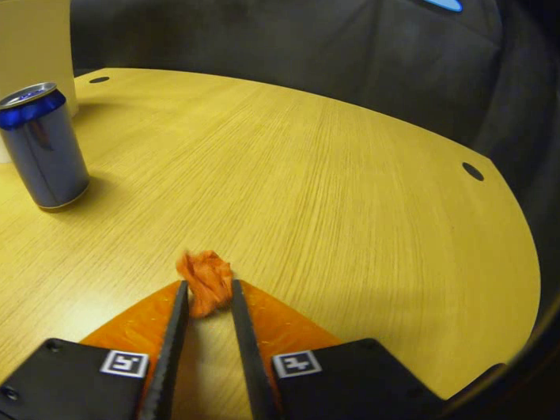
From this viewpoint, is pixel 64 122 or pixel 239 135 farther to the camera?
pixel 239 135

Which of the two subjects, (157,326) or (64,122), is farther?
(64,122)

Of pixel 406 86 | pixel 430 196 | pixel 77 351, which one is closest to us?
pixel 77 351

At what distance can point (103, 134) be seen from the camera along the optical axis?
0.26 m

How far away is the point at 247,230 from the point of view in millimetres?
196

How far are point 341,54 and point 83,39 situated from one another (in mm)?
706

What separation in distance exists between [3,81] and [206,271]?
30.8 cm

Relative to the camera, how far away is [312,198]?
0.24 meters

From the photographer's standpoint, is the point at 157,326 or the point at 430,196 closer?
the point at 157,326

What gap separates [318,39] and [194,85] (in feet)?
0.97

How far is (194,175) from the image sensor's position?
23.3 cm

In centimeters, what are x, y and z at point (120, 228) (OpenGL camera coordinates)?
(-11.7, -1.6, -16.8)

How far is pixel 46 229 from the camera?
0.14 meters

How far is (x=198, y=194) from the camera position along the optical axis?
0.21m

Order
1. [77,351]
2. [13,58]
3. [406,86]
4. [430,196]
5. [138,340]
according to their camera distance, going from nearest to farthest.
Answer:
[77,351], [138,340], [13,58], [430,196], [406,86]

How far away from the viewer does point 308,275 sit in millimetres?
178

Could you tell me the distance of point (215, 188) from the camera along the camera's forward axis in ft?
0.73

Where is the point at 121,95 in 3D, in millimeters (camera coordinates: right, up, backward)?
(-277, 247, -374)

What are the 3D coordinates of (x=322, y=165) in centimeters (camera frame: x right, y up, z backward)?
(5.0, 5.6, -29.1)

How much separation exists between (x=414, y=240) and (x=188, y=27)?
2.169 feet

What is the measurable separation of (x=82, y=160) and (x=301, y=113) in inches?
13.53

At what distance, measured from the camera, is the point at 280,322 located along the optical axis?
10.6 centimetres

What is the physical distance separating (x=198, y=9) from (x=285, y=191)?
0.56 metres
